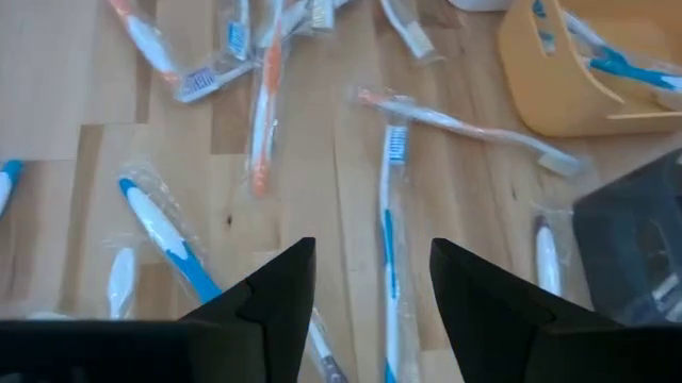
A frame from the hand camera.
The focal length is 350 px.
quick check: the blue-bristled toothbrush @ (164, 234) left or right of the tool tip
left

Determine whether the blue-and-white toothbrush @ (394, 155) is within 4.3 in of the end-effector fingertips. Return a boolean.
false

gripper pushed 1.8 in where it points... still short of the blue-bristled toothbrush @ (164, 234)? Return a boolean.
true

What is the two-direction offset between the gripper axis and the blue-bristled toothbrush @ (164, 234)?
left 4.8 in, then down 1.8 in

